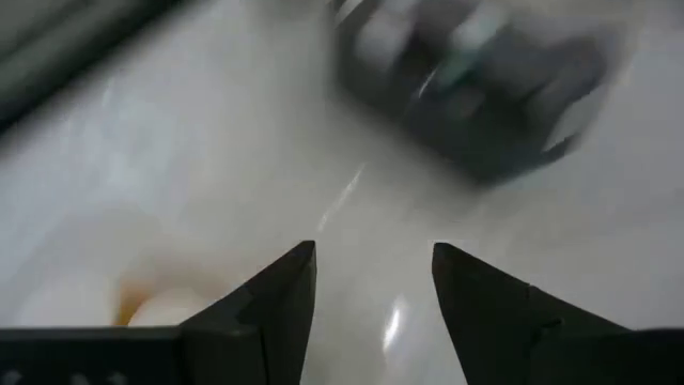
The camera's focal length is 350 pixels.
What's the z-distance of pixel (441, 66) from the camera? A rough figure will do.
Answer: Roughly 33 cm.
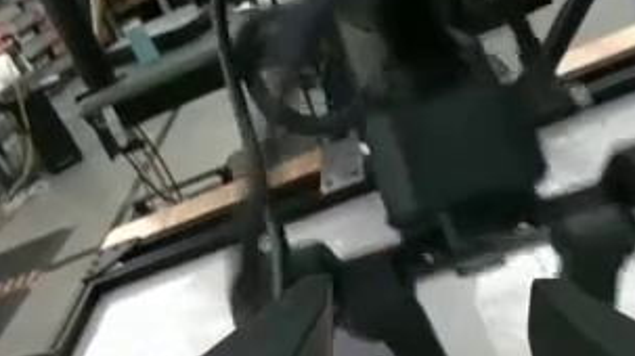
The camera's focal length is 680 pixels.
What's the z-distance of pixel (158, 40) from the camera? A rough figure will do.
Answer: Roughly 110 cm.
